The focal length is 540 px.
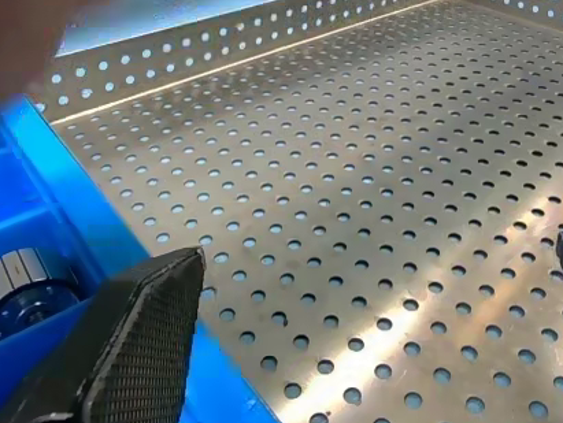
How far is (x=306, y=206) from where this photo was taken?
28.1 cm

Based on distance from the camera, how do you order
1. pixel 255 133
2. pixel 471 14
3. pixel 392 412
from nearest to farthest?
pixel 392 412
pixel 255 133
pixel 471 14

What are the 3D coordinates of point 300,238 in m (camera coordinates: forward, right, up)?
(0.262, 0.010, -0.013)

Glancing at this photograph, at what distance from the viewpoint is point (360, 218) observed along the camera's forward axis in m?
0.270

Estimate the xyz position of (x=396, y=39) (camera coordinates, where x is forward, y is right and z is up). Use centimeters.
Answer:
(44.2, 9.6, 14.5)

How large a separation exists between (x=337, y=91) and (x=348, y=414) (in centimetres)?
24.1

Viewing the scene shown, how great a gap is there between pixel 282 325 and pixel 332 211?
72mm

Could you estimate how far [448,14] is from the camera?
0.481 metres

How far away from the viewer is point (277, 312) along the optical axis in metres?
0.229

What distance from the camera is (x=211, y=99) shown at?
14.78 inches

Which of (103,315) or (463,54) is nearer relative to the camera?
(103,315)

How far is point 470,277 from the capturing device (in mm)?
236

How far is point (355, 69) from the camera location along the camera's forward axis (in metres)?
0.401

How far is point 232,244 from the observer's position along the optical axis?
263mm

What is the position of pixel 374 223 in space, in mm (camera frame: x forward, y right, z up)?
(267, 46, -6)

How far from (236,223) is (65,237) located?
0.281 feet

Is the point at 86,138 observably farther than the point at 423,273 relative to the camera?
Yes

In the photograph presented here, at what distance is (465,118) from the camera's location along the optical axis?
338 millimetres

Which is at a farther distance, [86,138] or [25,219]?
[86,138]

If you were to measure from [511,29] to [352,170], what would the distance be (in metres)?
0.258

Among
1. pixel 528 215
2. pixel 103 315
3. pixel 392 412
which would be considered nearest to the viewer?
pixel 103 315

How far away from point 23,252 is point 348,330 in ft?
0.415

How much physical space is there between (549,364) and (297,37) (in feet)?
1.077
